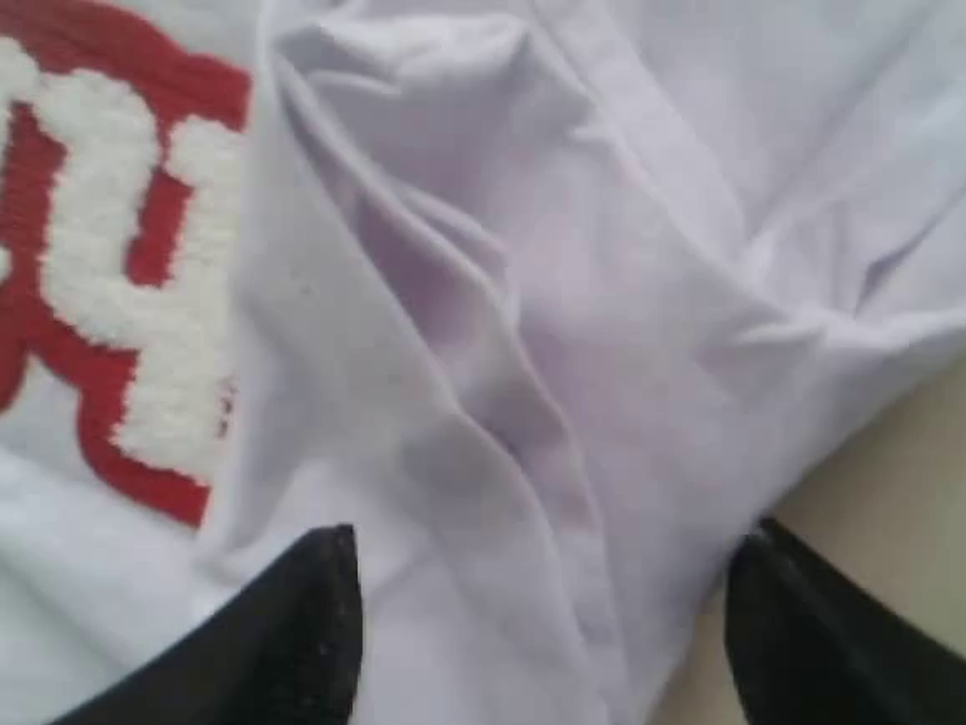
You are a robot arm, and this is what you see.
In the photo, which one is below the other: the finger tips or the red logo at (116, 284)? The finger tips.
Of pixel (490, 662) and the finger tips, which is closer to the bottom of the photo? Pixel (490, 662).
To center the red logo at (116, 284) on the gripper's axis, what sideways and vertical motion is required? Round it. 8cm to the left; 3cm up.
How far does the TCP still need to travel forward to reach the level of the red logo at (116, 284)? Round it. About 5cm.
